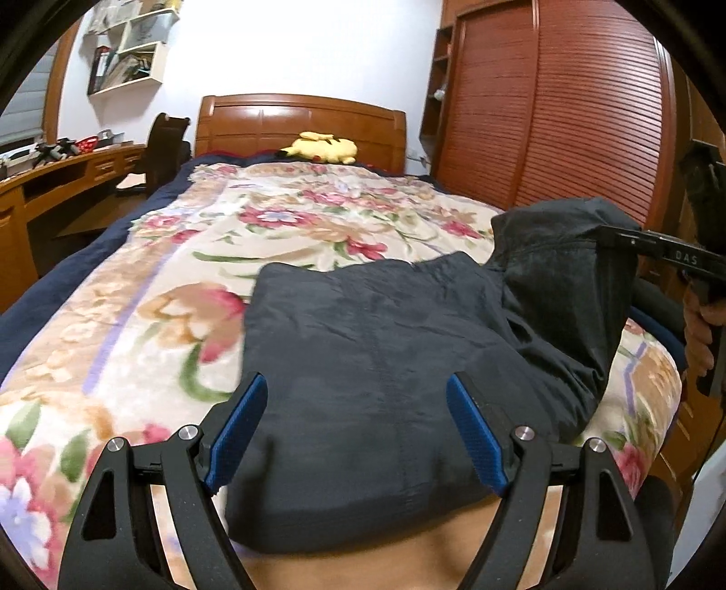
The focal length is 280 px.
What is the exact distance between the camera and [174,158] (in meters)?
0.984

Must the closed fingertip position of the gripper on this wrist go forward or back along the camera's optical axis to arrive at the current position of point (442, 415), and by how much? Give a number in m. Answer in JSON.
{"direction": "forward", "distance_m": 0.029}

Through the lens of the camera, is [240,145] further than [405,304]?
Yes

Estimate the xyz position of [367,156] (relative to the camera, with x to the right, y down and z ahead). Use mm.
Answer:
(71, -955, 1605)

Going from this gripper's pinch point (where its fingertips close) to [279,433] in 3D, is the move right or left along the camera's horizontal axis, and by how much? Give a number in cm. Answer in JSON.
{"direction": "left", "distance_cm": 4.1}

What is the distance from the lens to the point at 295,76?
1285mm

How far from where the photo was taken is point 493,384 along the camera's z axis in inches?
7.06

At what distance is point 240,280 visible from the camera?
1.149ft

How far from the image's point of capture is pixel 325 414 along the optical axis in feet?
0.504

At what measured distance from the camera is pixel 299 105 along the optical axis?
1.364 m

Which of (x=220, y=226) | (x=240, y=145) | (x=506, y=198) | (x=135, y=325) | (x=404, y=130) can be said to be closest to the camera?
(x=135, y=325)

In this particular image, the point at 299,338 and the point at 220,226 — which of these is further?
the point at 220,226

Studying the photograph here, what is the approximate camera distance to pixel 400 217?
0.745m

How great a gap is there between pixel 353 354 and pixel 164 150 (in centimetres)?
121.7

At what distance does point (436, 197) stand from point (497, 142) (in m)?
0.468

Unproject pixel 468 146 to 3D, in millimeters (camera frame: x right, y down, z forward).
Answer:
(599, -860, 1245)

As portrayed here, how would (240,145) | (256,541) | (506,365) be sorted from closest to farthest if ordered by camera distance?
(256,541) < (506,365) < (240,145)

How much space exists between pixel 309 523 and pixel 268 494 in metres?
0.024

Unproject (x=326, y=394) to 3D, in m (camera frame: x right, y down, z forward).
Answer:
(-0.018, 0.053, 0.167)

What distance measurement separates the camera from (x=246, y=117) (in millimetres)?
1294

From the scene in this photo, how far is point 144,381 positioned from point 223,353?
0.082 meters

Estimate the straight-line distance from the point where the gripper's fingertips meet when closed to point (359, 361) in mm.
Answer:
65

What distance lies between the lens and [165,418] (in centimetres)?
16.4

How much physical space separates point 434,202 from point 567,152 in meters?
0.603

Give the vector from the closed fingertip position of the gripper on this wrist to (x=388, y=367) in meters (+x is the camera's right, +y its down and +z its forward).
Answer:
(0.023, 0.008, 0.065)

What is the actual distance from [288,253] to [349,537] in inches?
16.06

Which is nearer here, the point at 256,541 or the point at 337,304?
the point at 256,541
